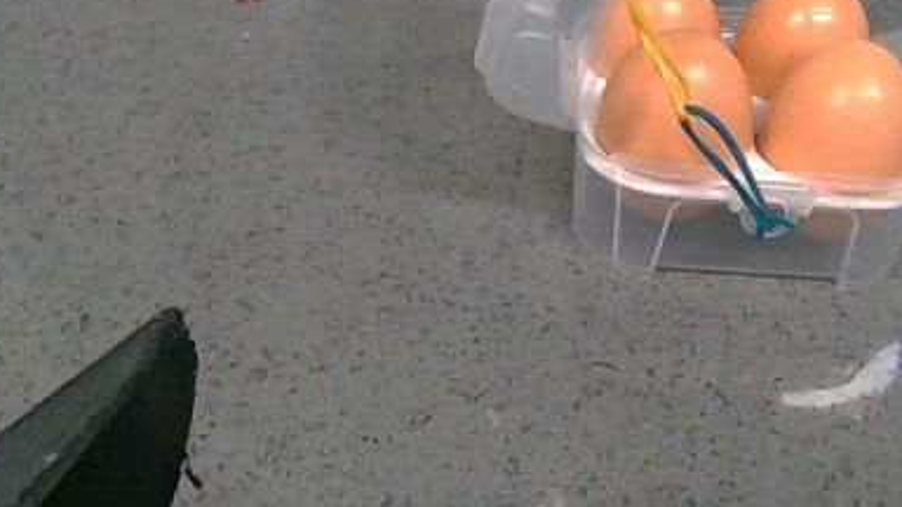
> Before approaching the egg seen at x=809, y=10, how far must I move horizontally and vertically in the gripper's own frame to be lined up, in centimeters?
It's 8.8 cm to the right and 3.7 cm down.
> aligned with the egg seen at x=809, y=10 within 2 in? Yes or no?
No.
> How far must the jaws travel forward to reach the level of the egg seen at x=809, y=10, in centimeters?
It's 19.1 cm.
